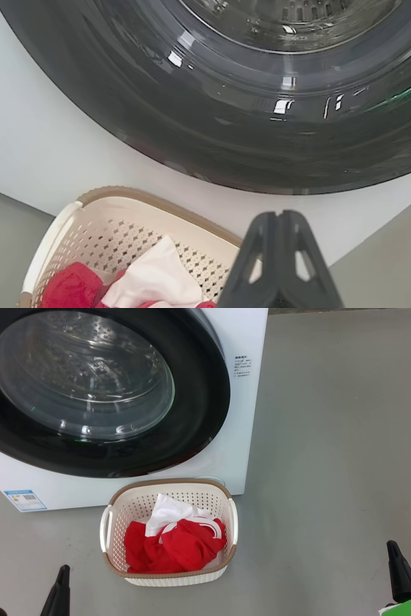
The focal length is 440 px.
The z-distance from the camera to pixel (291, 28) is 0.435 m.
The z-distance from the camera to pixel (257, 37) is 0.436 m.
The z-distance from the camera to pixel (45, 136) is 0.511 m.
